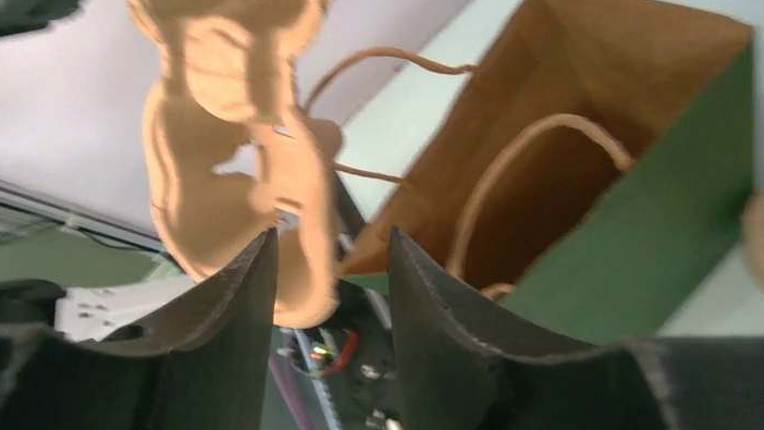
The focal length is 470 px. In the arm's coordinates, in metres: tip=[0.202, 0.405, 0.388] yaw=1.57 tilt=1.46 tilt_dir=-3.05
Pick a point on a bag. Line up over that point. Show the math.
Bag: pixel (524, 209)
Going straight down, the gripper lands at: (605, 379)
Gap right in the image ≈ -0.002 m
Gap up in the image ≈ 0.111 m
Image right, in the arm's axes = (cos(yaw), sin(yaw)) = (cos(1.57), sin(1.57)) = (0.001, 1.000)
Image up, in the arm's axes = (-sin(yaw), cos(yaw)) = (-1.000, 0.001)
Move = gap right × image right + gap up × image up = -0.002 × (0.001, 1.000) + 0.111 × (-1.000, 0.001) = (-0.111, -0.002) m
Target = tip + move = (0.202, 0.405) + (-0.111, -0.002) = (0.091, 0.403) m
Distance to move = √((-0.111)² + (-0.002)²) = 0.111 m
Already lined up (within 0.02 m)? 0.111 ≥ 0.02, so no
